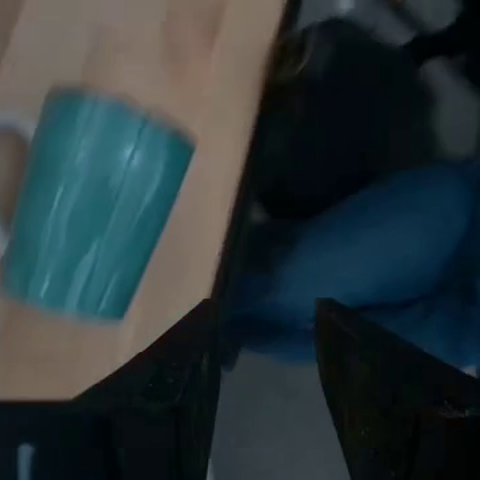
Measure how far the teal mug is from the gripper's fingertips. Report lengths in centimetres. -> approx 15.8 cm
